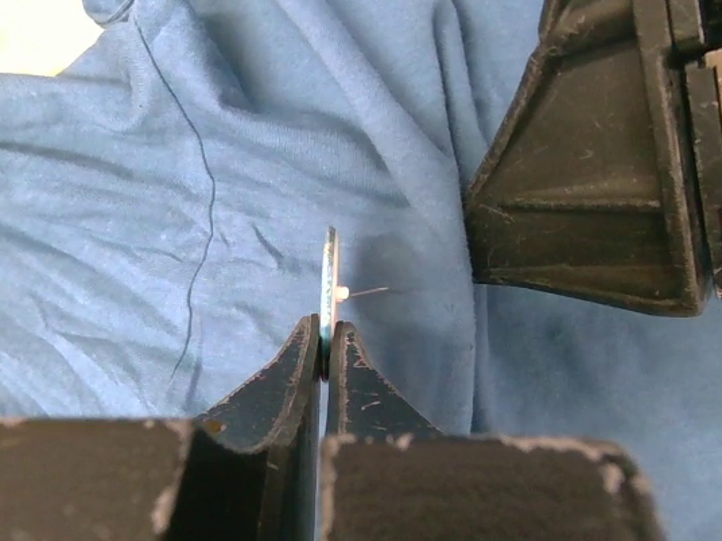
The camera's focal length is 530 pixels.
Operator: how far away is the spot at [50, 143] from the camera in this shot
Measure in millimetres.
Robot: 194
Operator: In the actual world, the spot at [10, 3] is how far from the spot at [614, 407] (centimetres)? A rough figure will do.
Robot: 27
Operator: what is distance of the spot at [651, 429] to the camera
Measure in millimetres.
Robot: 184
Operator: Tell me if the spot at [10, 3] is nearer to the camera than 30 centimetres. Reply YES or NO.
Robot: YES.
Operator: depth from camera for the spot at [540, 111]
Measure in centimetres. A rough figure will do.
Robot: 12
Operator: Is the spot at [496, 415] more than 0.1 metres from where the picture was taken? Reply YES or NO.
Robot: YES.
